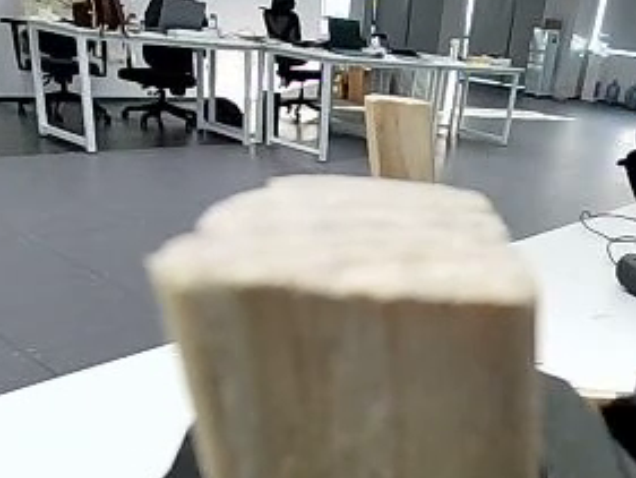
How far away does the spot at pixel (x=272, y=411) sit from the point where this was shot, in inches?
~2in

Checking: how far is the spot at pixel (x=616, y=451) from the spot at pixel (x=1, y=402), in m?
~0.48m

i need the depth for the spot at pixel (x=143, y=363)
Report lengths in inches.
~21in

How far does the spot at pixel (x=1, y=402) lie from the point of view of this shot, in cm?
~48cm

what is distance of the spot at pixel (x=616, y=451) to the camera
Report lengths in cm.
~6cm

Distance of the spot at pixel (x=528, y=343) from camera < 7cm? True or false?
true

